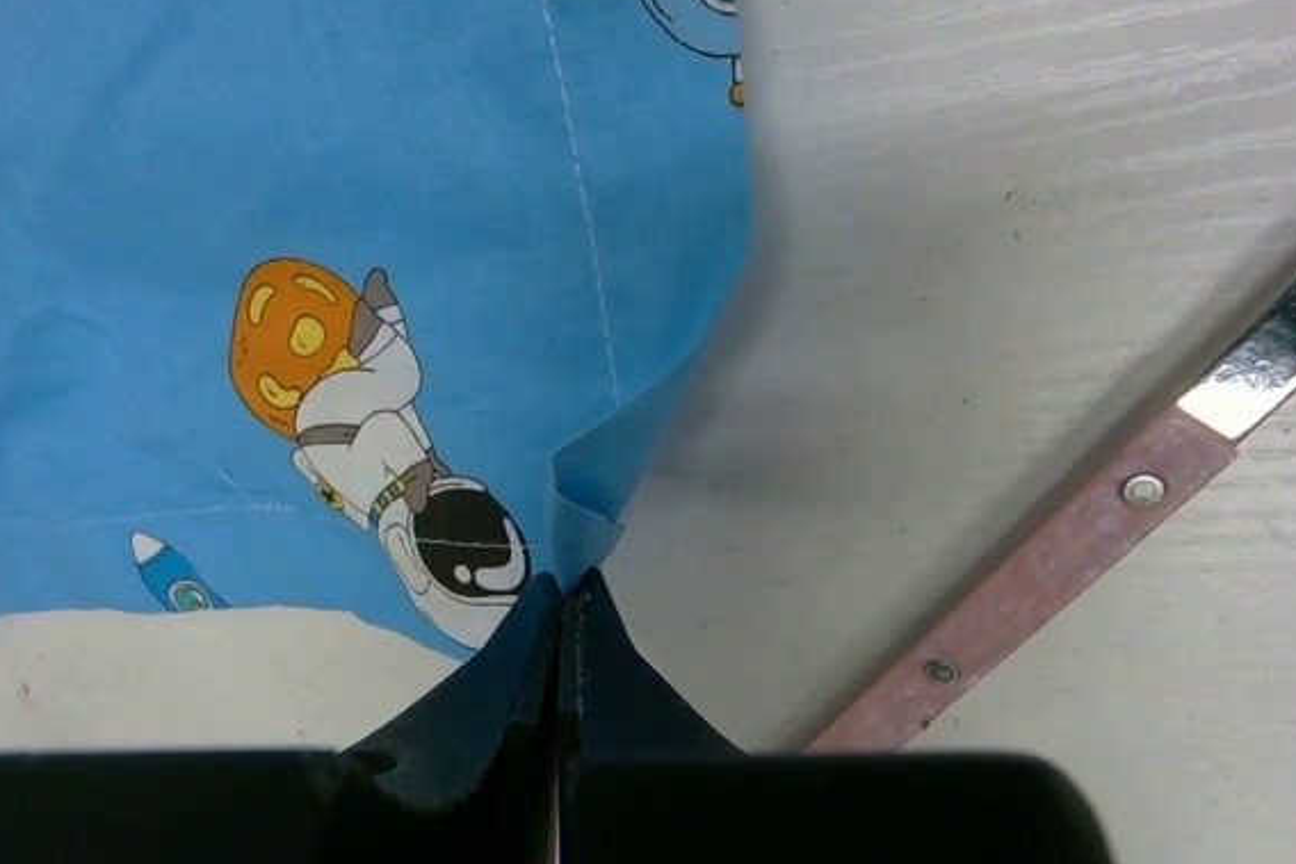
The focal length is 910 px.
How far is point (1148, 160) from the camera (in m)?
0.118
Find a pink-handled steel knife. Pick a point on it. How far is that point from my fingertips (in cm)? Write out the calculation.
Where the fingertips would meet: pixel (570, 588), depth ≈ 14.9 cm
Pink-handled steel knife: pixel (1183, 447), depth ≈ 13.2 cm
Forward = object depth - fingertip depth = 13.2 - 14.9 = -1.7 cm
Right of the fingertips ≈ 9.1 cm
Down from the fingertips ≈ -2.3 cm
Distance = sqrt(forward^2 + right^2 + down^2) = sqrt((-1.7)^2 + 9.1^2 + (-2.3)^2) = 9.5 cm
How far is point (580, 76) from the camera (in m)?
0.135
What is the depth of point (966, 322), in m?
0.135
